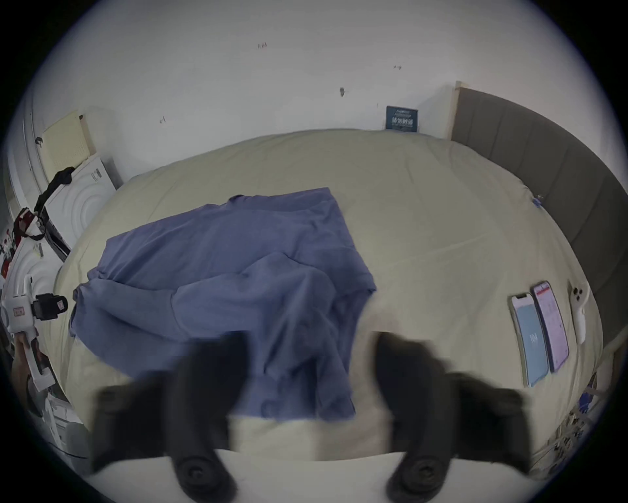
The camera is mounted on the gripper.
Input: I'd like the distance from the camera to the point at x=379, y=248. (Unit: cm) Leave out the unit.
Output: 24.6
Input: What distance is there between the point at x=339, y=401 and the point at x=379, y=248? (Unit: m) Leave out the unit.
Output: 0.193
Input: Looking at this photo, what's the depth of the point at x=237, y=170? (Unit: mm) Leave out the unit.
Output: 467
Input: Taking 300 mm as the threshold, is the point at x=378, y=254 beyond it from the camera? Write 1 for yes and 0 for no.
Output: 0
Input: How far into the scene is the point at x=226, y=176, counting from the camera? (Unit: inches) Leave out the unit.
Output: 17.8
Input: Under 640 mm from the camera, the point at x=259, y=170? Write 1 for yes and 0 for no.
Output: 1
